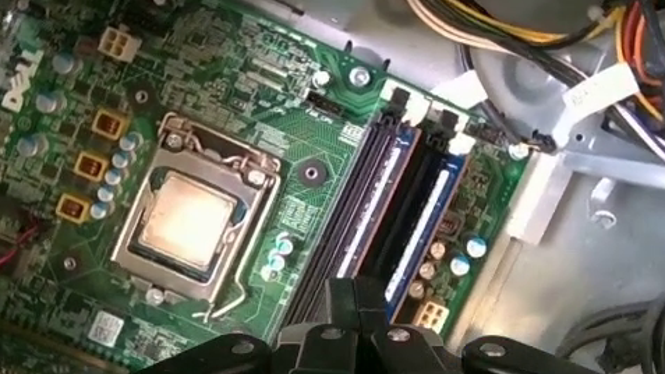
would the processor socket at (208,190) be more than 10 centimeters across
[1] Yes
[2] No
[2] No

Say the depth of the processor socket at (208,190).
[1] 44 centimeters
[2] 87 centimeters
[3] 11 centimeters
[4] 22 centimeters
[4] 22 centimeters

